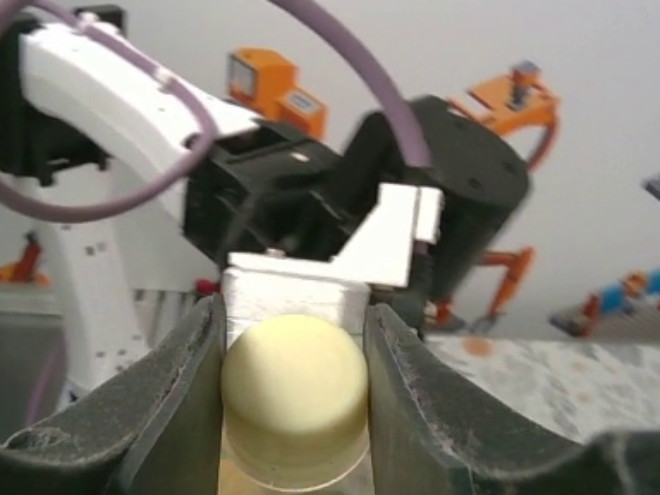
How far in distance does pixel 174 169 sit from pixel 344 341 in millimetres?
227

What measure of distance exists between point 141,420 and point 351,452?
59 mm

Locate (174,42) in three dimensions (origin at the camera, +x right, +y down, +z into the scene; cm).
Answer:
(-17.4, -22.9, 74.3)

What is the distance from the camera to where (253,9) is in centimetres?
72.9

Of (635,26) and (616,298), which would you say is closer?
(635,26)

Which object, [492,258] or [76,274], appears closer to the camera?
[76,274]

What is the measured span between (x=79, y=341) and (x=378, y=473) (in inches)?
18.43

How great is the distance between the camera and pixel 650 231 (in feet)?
3.052

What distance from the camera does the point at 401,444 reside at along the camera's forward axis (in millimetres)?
94

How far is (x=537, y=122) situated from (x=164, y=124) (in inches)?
23.05

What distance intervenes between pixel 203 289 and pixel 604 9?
1.982 ft

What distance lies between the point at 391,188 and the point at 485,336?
0.864m

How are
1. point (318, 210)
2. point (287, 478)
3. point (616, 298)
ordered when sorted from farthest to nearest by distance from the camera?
point (616, 298) > point (318, 210) > point (287, 478)

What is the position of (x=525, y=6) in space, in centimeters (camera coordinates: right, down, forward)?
(21.6, -26.8, 74.7)

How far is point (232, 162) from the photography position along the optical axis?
1.057 ft

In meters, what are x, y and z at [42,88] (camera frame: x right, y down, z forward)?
(-0.180, -0.100, 0.413)

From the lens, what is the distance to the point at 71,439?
0.240ft

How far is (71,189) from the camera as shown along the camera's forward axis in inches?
19.08

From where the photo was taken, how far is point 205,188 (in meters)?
0.326

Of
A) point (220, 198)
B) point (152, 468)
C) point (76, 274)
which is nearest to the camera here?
point (152, 468)

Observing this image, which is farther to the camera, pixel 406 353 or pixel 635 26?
pixel 635 26

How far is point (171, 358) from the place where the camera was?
0.349 ft

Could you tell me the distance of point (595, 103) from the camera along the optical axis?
81.9cm
